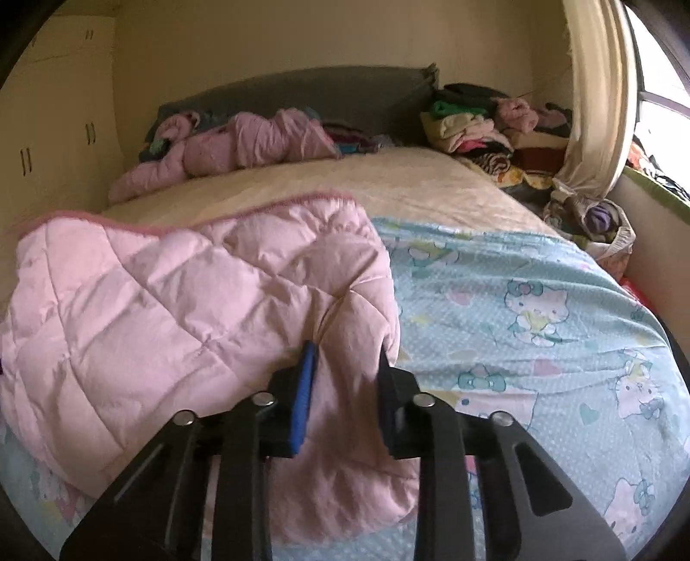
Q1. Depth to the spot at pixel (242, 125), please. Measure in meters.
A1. 1.015 m

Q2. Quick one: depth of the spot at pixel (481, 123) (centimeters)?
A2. 108.6 cm

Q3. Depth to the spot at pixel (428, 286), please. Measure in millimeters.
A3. 284 mm

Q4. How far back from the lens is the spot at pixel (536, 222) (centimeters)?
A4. 45.6 cm

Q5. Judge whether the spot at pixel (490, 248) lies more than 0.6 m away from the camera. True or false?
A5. false

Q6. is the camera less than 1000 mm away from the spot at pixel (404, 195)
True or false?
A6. true

